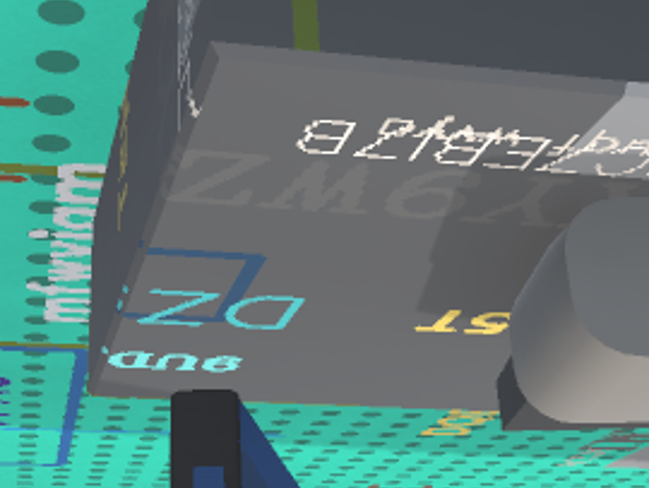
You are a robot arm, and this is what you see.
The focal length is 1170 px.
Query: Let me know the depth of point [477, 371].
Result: Approximately 154 mm.
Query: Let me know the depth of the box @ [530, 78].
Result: Approximately 85 mm.
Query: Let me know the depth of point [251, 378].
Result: Approximately 153 mm.
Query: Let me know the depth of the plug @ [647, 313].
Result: Approximately 99 mm.
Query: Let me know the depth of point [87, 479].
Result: Approximately 342 mm.
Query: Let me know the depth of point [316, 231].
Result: Approximately 108 mm.
